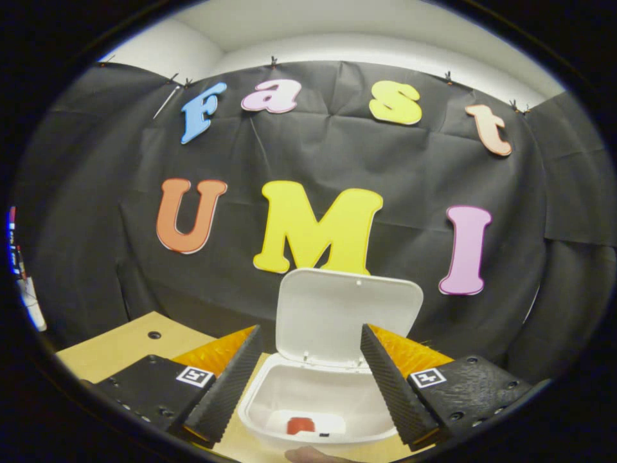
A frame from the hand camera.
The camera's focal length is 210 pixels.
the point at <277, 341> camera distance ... 27 cm
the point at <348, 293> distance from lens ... 25 cm
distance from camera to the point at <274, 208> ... 60 cm
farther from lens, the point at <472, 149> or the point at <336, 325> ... The point at <472, 149>
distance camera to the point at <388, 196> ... 55 cm
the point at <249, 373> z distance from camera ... 10 cm
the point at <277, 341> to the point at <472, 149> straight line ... 82 cm
